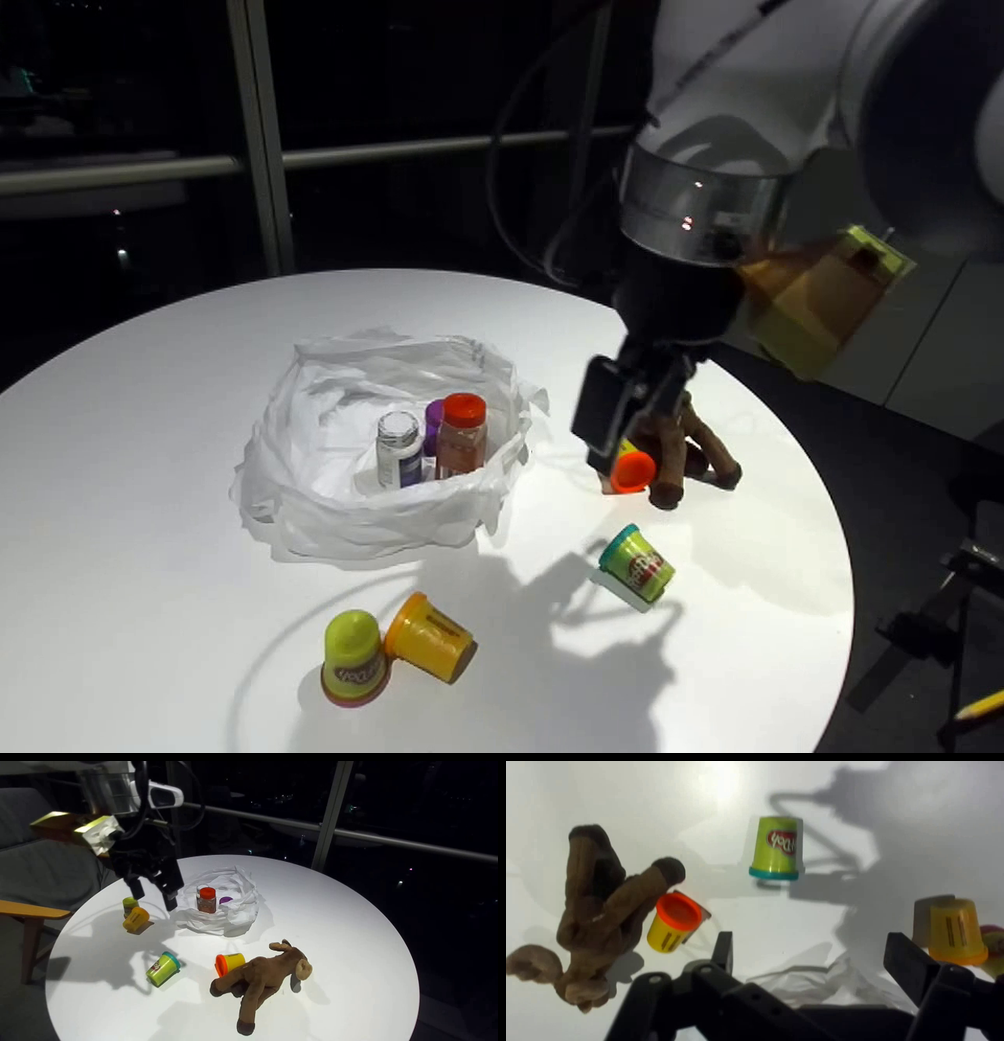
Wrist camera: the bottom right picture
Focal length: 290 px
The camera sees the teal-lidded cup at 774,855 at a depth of 27.4cm.
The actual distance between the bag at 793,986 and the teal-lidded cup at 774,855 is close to 16.8cm.
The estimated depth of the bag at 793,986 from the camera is 34.8cm.
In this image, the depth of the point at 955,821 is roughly 28.2cm.
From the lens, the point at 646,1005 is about 9.4cm away.
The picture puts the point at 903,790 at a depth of 27.7cm.
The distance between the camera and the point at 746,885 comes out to 33.4cm.
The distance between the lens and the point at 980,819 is 27.9cm.
